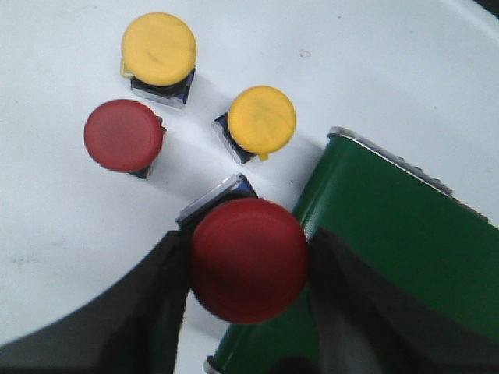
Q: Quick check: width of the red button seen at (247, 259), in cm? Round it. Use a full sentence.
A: A grasp on the red button seen at (247, 259) requires a jaw opening of about 3cm.
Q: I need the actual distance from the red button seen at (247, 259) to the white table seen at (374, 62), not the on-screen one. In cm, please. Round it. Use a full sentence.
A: distance from the red button seen at (247, 259) to the white table seen at (374, 62) is roughly 25cm
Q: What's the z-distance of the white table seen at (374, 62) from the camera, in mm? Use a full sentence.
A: The range from the camera to the white table seen at (374, 62) is 308mm.
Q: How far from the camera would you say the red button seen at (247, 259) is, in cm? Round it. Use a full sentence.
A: The red button seen at (247, 259) has a depth from the camera of 11cm.
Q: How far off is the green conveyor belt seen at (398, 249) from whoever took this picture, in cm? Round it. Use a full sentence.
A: The camera sees the green conveyor belt seen at (398, 249) at a depth of 23cm.
